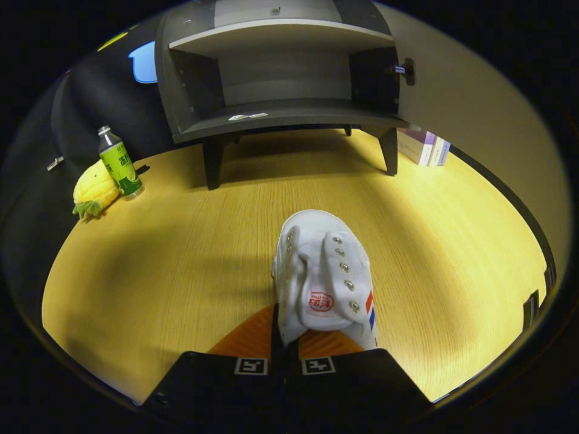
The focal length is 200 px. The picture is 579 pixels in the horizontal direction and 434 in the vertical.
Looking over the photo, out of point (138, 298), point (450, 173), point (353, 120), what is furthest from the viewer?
point (450, 173)

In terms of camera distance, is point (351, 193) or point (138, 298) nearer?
point (138, 298)

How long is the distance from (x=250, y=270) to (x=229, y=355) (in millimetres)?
134

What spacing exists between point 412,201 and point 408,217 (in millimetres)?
45

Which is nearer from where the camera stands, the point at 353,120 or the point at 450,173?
the point at 353,120

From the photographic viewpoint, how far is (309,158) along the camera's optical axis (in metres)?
0.377

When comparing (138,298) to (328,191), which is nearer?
(138,298)

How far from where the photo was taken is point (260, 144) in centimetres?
45.2

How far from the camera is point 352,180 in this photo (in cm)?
30.9

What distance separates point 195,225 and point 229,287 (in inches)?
4.85

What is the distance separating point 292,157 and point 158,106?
19.49 inches

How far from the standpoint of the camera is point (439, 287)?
157 millimetres

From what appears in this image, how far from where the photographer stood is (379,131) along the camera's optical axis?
27.1 centimetres

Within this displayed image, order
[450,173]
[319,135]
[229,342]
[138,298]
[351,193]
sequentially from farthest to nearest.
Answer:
[319,135] > [450,173] > [351,193] > [138,298] > [229,342]

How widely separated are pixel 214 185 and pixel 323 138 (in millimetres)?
304

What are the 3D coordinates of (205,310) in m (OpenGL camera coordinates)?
(-0.084, -0.107, -0.165)

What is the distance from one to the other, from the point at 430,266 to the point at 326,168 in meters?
0.250

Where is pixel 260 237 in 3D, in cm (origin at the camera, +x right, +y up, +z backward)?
(-3.4, -2.8, -23.2)

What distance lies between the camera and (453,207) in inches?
9.66

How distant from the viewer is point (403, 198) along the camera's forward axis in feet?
0.883

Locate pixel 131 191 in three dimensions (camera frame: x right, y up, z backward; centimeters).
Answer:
(-34.0, 6.9, -32.5)

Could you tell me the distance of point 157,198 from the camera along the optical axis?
1.060ft

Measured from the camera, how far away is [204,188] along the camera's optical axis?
0.325 metres
